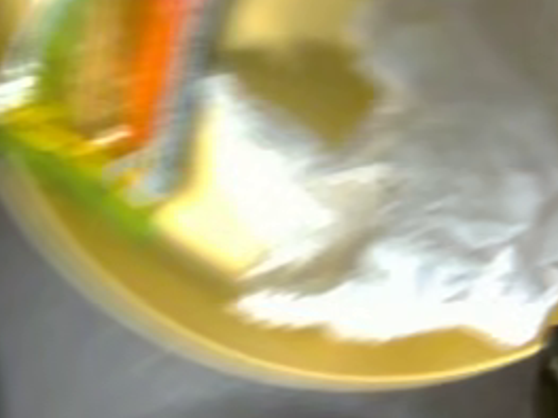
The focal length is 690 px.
point (71,49) observed depth: 6 inches
d(point (482,402), point (444,363)): 1 inch
point (285,242) depth value: 7 inches
point (253,113) depth: 7 inches
